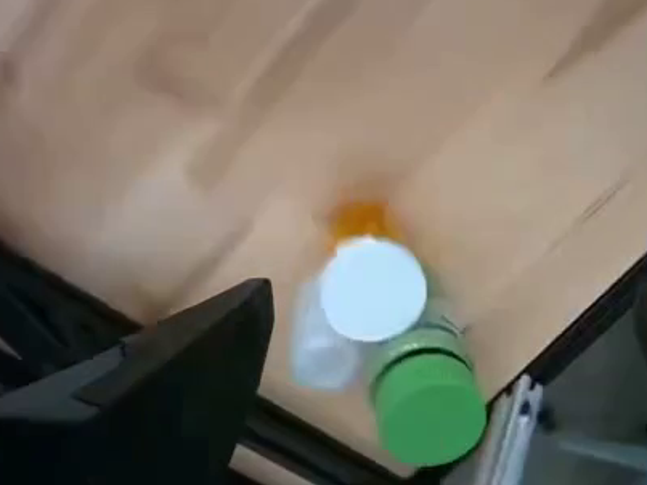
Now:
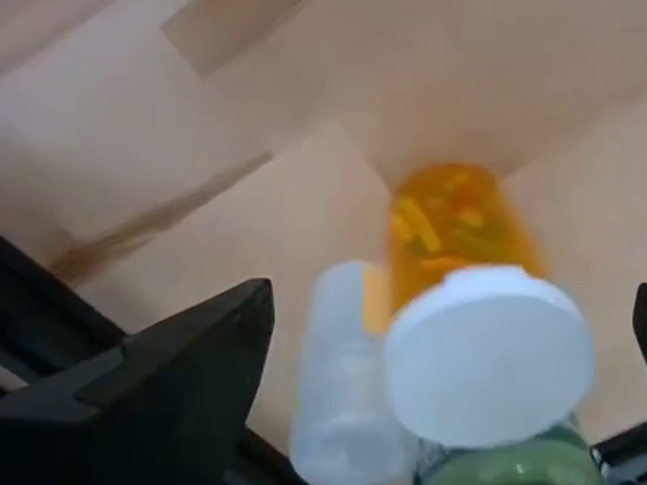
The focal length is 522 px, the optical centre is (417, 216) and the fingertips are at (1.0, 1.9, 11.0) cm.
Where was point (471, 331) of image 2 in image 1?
[356, 273]
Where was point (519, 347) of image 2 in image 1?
[384, 278]
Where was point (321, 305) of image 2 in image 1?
[301, 299]
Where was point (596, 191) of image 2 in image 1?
[446, 196]
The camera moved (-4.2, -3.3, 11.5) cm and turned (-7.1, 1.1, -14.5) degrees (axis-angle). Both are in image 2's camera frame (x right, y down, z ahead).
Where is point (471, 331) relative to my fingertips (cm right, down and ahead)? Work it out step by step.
Same point in image 1: (356, 273)
Lens distortion: small
Corrected for the turn = (356, 273) rotated by (7.1, -1.1, 14.5) degrees = (342, 191)
Parallax in y = 191 - 331 = -140 px
Pixels from centre = 191 - 216 = -25 px
Depth = (focal length * move down - pixels from centre * move ahead) / parallax = (522 * (-3.3) - (-25) * 11.5) / (-140) = (-1722.6 - (-287.5)) / (-140) = -1435.1 / (-140) = 10.3 cm
Right of the camera = (x - centre x) * depth / focal length = (471 - 417) * 10.3 / 522 = 1.1 cm
Down from the camera = (y - centre y) * depth / focal length = (331 - 216) * 10.3 / 522 = 2.3 cm
From the fingertips = (right, down, depth) - fingertips = (1.1, 2.3, 10.3) - (1.0, 1.9, 11.0) = (0.1, 0.4, -0.7) cm
Between the fingers? yes
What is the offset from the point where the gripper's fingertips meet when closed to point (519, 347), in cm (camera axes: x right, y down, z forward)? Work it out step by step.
Same point in image 1: (384, 278)
Lens distortion: small
Corrected for the turn = (384, 278) rotated by (7.1, -1.1, 14.5) degrees = (368, 202)
Parallax in x = 368 - 519 = -151 px
Pixels from centre = 368 - 417 = -49 px
Depth = (focal length * move right - pixels from centre * move ahead) / parallax = (522 * (-4.2) - (-49) * 11.5) / (-151) = (-2192.4 - (-563.5)) / (-151) = -1628.9 / (-151) = 10.8 cm
Right of the camera = (x - centre x) * depth / focal length = (519 - 417) * 10.8 / 522 = 2.1 cm
Down from the camera = (y - centre y) * depth / focal length = (347 - 216) * 10.8 / 522 = 2.7 cm
From the fingertips = (right, down, depth) - fingertips = (2.1, 2.7, 10.8) - (1.0, 1.9, 11.0) = (1.1, 0.8, -0.2) cm
Between the fingers? yes
